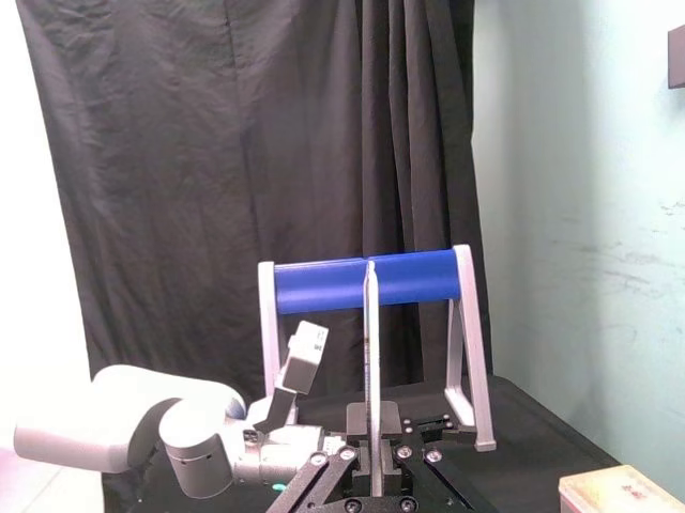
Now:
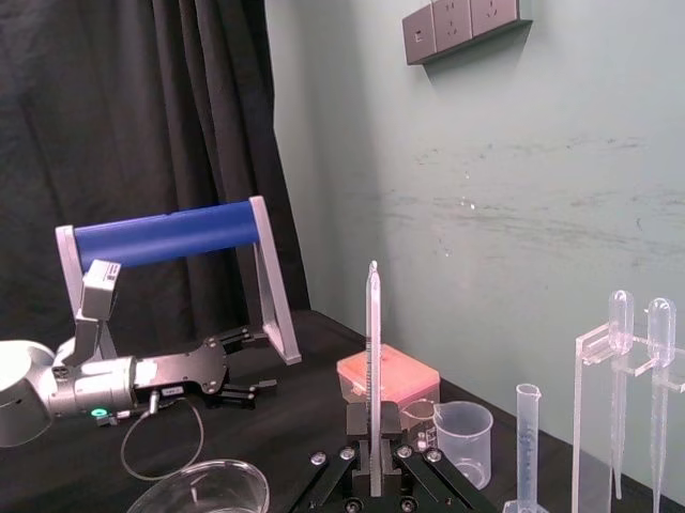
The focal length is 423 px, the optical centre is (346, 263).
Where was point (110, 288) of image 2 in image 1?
[316, 360]
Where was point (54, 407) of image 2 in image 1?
[238, 472]
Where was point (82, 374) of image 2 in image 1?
[270, 441]
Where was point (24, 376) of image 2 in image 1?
[217, 431]
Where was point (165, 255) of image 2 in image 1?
[357, 303]
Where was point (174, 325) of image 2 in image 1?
[343, 359]
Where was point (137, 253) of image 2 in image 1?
[331, 297]
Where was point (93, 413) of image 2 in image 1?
[274, 487]
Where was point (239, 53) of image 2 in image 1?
[446, 86]
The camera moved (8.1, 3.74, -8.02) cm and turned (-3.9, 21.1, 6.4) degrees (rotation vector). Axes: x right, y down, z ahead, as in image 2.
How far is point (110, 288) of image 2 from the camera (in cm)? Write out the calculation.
Same point in image 1: (316, 360)
Lens distortion: small
Without the rotation = (316, 360) rotated by (3.9, -21.1, -6.4) degrees = (160, 350)
Shift in y = 350 - 288 = 62 px
Pixels from centre = 350 - 263 = 87 px
Depth = (focal length · move down - pixels from centre · move ahead) / shift = (423 · 3.74 - 87 · (-8.02)) / 62 = (1582.02 - (-697.74)) / 62 = 2279.76 / 62 = 36.8 cm
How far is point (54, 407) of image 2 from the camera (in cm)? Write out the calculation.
Same point in image 1: (238, 472)
Lens distortion: small
Without the rotation = (238, 472) rotated by (3.9, -21.1, -6.4) degrees = (82, 490)
Shift in y = 490 - 407 = 83 px
Pixels from centre = 490 - 263 = 227 px
Depth = (focal length · move down - pixels from centre · move ahead) / shift = (423 · 3.74 - 227 · (-8.02)) / 83 = (1582.02 - (-1820.54)) / 83 = 3402.56 / 83 = 41.0 cm
